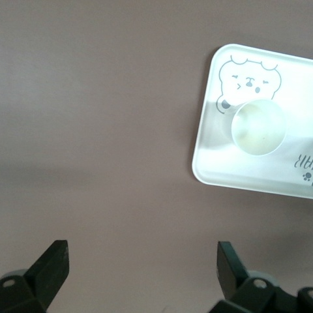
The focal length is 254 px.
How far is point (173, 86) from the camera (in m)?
0.396
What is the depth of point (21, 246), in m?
0.427
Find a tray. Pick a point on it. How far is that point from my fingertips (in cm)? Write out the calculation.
Where the fingertips would meet: at (142, 254), depth ≈ 16.4 cm
Tray: at (208, 164), depth ≈ 41.6 cm
Forward = object depth - fingertip depth = 41.6 - 16.4 = 25.2 cm
Right of the fingertips ≈ 9.3 cm
Down from the fingertips ≈ -5.5 cm
Distance = sqrt(forward^2 + right^2 + down^2) = sqrt(25.2^2 + 9.3^2 + (-5.5)^2) = 27.4 cm
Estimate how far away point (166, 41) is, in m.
0.383
